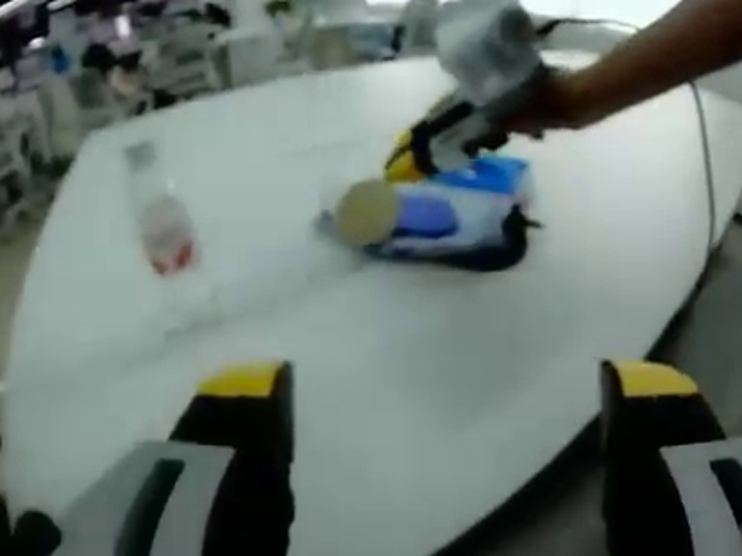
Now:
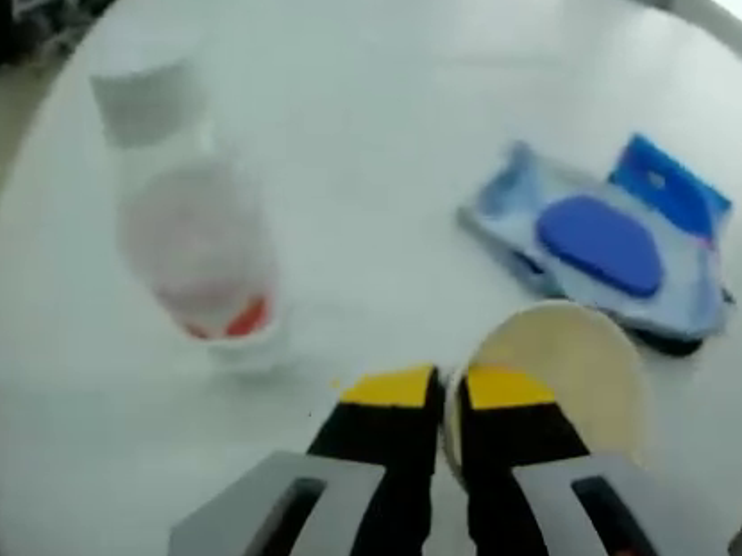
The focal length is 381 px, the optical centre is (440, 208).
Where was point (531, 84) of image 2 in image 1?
[378, 145]
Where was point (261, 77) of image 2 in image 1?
[195, 185]
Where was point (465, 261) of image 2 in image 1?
[319, 247]
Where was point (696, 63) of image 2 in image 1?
hidden
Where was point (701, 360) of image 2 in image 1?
[520, 270]
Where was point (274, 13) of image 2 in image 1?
[197, 145]
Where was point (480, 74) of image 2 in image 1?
[339, 149]
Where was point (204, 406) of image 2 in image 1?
[171, 341]
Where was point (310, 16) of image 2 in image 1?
[222, 142]
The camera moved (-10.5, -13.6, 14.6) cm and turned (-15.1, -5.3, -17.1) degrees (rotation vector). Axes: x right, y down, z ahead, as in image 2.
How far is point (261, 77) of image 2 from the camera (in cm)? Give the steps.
Match in image 1: (195, 185)
Lens distortion: too large to triangulate
Depth ≈ 35.1 cm
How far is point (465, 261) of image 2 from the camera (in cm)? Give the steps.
Match in image 1: (319, 247)
Lens distortion: small
With the camera's turn undone = (319, 247) rotated by (15.1, 5.3, 17.1) degrees = (363, 115)
Parallax in y = 115 - 261 = -146 px
Pixels from centre = 115 - 208 = -93 px
Depth = (focal length * move down - pixels from centre * move ahead) / parallax = (381 * (-13.6) - (-93) * 14.6) / (-146) = (-5181.6 - (-1357.8)) / (-146) = -3823.8 / (-146) = 26.2 cm
